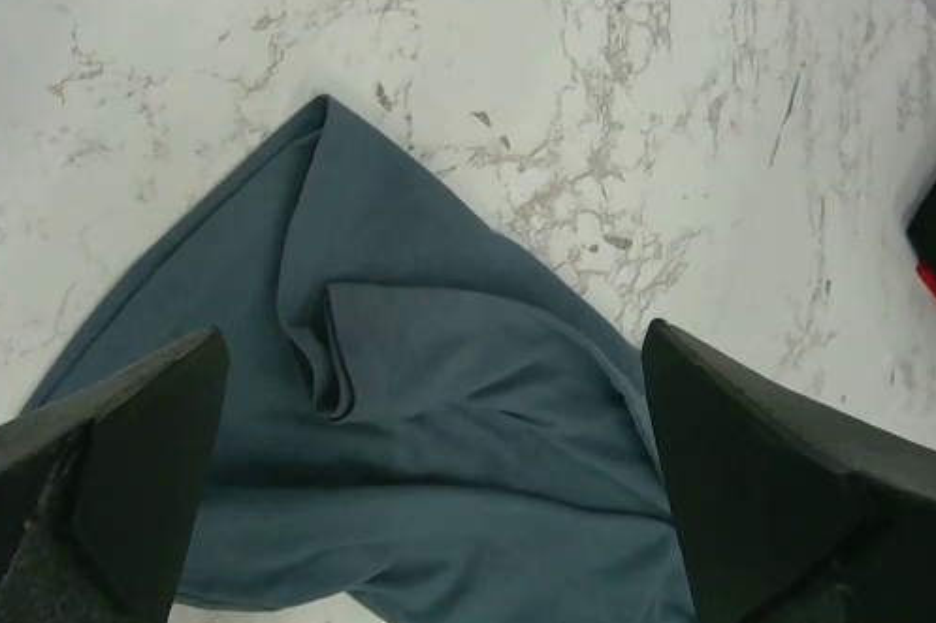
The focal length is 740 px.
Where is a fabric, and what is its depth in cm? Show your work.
Pixel: (435, 452)
Endpoints: (320, 596), (568, 291)
Size in the image = sqrt((568 - 320)**2 + (596 - 291)**2) = 393 px
True size ~ 21.4 cm
Distance = focal length * true size / size in the image = 740 * 21.4 / 393 = 40.3 cm
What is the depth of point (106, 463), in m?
0.10
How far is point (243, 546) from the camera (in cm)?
32.4
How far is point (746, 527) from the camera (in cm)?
9.9
